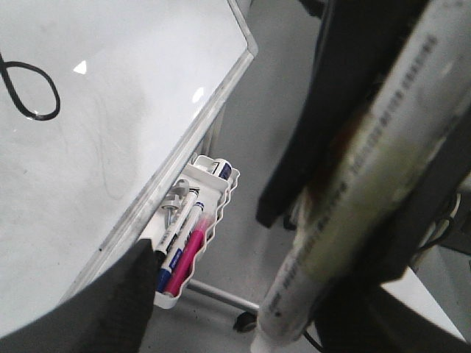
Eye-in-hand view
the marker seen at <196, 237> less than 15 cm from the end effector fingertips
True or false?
False.
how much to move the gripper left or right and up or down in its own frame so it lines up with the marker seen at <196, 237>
4.7 cm to the left / 18.9 cm down.
